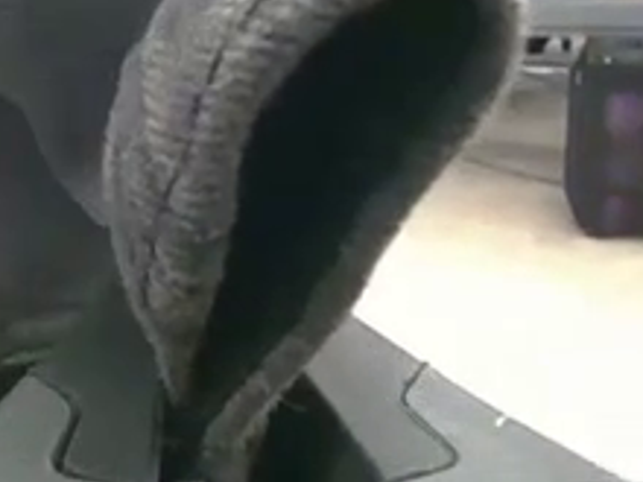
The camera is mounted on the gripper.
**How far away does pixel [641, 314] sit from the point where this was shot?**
Maybe 2.45 m.

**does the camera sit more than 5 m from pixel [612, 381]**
nope

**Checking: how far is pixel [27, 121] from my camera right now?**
About 0.15 m.

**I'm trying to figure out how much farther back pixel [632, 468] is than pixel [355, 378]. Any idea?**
It's 1.92 m deeper.

